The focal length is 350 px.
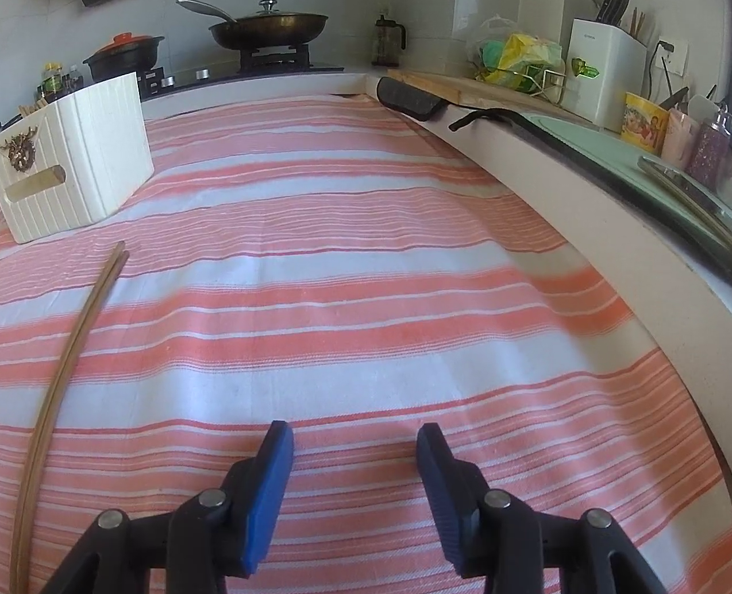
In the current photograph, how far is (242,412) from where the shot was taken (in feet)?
0.401

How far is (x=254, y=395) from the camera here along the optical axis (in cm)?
12.9

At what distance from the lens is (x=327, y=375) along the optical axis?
139 mm

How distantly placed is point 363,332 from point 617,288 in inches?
6.19

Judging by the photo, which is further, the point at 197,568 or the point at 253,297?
the point at 253,297

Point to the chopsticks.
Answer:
(49,411)

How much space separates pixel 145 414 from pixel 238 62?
127.0cm

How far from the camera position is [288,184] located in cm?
27.6

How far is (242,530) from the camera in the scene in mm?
60

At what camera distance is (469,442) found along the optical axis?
0.384 ft

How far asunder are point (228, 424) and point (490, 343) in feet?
0.384

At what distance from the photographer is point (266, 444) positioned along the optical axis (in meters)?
0.095

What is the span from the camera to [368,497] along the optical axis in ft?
0.333

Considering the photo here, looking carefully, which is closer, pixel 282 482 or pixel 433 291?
pixel 282 482

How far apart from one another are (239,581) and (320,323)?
0.113 metres

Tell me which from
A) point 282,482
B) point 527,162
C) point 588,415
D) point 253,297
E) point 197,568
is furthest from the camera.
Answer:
point 527,162

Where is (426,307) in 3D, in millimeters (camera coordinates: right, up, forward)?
(29, -5, 171)

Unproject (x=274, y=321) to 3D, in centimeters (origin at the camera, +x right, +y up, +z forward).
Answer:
(-4.2, -1.1, 15.9)
